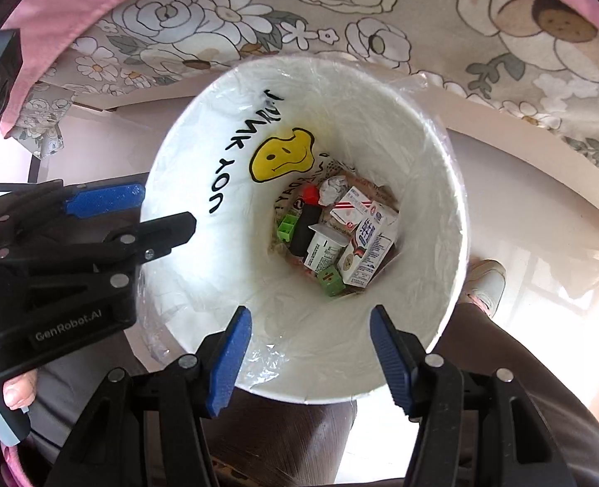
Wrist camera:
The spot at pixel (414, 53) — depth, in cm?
11.0cm

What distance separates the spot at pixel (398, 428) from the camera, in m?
0.456m

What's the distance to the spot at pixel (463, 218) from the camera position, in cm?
11.2cm

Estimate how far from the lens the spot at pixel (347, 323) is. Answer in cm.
26.7cm

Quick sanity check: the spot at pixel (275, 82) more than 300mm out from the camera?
No

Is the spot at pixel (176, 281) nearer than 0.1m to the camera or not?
No

